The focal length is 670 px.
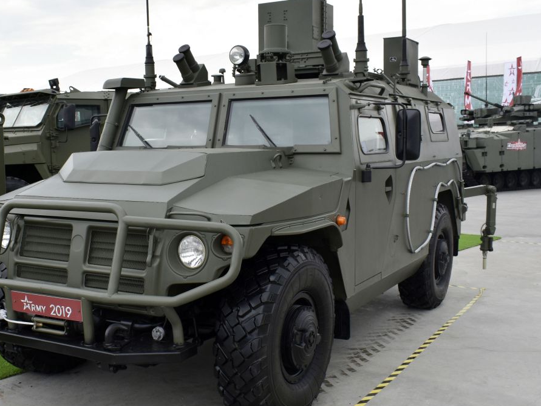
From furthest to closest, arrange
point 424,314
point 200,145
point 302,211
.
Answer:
1. point 424,314
2. point 200,145
3. point 302,211

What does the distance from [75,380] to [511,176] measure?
20356mm

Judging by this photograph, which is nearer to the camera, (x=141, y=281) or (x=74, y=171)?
(x=141, y=281)

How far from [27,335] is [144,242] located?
3.01 feet

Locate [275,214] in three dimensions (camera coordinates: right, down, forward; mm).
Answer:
(26, 61, 3640)

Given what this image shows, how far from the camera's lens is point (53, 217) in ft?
12.5

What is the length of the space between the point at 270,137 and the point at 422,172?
179cm

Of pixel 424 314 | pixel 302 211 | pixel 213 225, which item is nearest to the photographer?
pixel 213 225

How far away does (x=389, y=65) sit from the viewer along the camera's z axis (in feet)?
23.1

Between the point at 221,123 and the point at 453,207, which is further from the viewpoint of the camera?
the point at 453,207

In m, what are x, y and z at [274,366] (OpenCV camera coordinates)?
(0.02, 0.89, 3.67)

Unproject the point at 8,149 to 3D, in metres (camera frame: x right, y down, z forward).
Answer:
(-4.28, -0.88, 10.82)

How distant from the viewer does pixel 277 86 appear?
5.04m

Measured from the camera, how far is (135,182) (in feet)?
13.0

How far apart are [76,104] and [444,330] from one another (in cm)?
793

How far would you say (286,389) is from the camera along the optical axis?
381 centimetres

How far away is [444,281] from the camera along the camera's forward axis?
6861 millimetres

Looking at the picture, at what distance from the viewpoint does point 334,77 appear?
520cm

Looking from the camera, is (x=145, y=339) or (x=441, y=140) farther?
(x=441, y=140)

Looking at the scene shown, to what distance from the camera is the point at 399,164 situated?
543cm

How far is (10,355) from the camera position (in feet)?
15.2

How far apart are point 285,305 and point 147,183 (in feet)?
3.53

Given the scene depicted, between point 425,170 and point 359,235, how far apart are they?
1.67m
